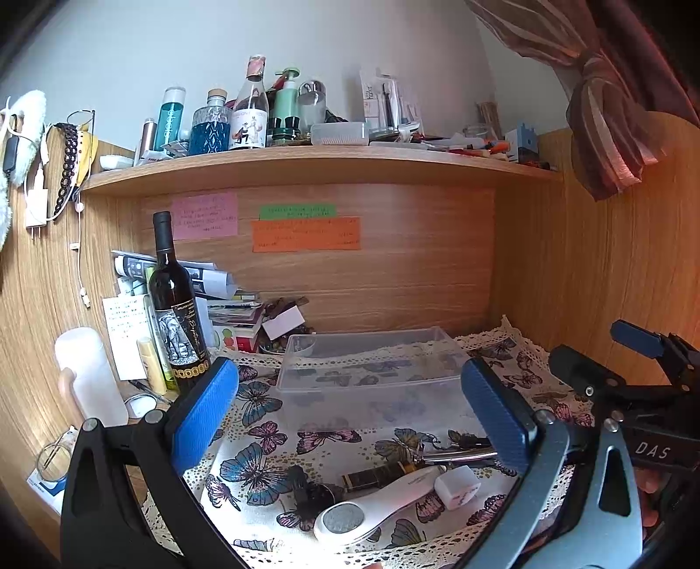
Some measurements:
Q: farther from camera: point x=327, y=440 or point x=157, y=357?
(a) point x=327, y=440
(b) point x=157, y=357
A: (b) point x=157, y=357
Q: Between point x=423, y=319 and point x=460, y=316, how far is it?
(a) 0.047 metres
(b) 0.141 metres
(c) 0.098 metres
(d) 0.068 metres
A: (c) 0.098 metres
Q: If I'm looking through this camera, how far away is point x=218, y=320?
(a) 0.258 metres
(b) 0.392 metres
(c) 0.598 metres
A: (b) 0.392 metres
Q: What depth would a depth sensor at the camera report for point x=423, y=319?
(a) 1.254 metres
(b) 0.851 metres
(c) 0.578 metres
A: (c) 0.578 metres
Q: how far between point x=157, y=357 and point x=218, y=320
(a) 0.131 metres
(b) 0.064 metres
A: (a) 0.131 metres
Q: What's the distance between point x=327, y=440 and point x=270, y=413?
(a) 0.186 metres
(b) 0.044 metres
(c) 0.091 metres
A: (c) 0.091 metres
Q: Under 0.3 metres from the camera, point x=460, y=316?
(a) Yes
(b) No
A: (b) No
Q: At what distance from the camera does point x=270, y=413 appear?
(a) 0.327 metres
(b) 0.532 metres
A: (a) 0.327 metres
